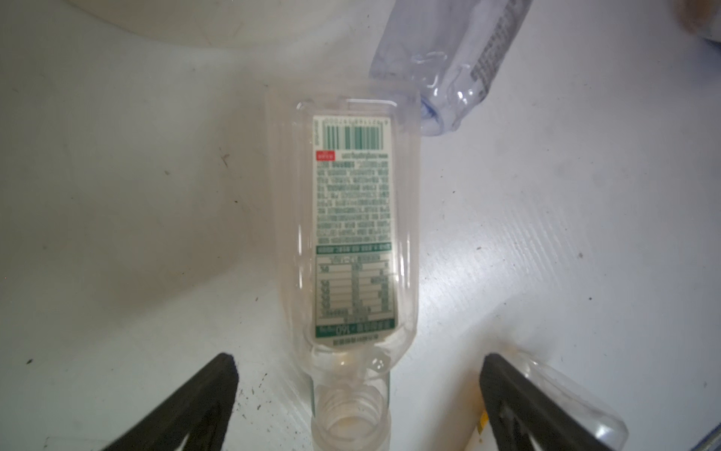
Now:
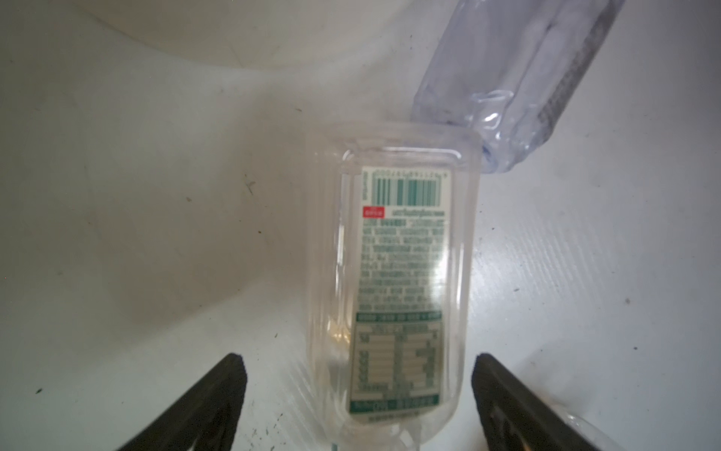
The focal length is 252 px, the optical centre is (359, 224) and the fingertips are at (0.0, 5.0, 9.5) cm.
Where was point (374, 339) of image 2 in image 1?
[333, 269]
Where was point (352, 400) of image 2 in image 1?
[317, 325]
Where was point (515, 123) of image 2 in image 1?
[451, 81]
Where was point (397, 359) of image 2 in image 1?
[354, 286]
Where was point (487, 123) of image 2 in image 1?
[426, 82]
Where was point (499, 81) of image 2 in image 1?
[435, 45]
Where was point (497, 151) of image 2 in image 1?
[439, 108]
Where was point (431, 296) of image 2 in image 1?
[381, 229]
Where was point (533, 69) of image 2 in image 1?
[463, 33]
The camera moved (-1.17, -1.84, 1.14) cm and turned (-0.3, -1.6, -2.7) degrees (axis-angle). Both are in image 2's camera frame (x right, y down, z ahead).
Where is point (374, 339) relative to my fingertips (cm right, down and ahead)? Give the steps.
Match in image 1: (333, 269)
Lens distortion: small
Corrected for the turn = (333, 269) rotated by (0.3, 1.6, 2.7) degrees = (338, 266)
Parallax in y = 266 - 339 = -73 px
Pixels from centre = 266 - 224 = 42 px
Depth = (focal length · move down - pixels from centre · move ahead) / parallax = (252 · (-1.84) - 42 · 1.14) / (-73) = (-463.68 - 47.88) / (-73) = -511.56 / (-73) = 7.0 cm
Right of the camera ≈ 0.4 cm
Down from the camera ≈ 3.0 cm
Offset = (right, down, depth) - fingertips = (0.4, 3.0, 7.0) - (0.0, 5.0, 9.5) = (0.4, -2.0, -2.5) cm
Between the fingers? no
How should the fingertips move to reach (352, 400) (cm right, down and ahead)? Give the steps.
Match in image 1: (317, 325)
Lens distortion: small
Corrected for the turn = (317, 325) rotated by (0.3, 1.6, 2.7) degrees = (320, 321)
Parallax in y = 321 - 400 = -79 px
Pixels from centre = 321 - 224 = 97 px
Depth = (focal length · move down - pixels from centre · move ahead) / parallax = (252 · (-1.84) - 97 · 1.14) / (-79) = (-463.68 - 110.58) / (-79) = -574.26 / (-79) = 7.3 cm
Right of the camera ≈ -0.2 cm
Down from the camera ≈ 4.8 cm
Offset = (right, down, depth) - fingertips = (-0.2, 4.8, 7.3) - (0.0, 5.0, 9.5) = (-0.2, -0.2, -2.2) cm
Between the fingers? maybe
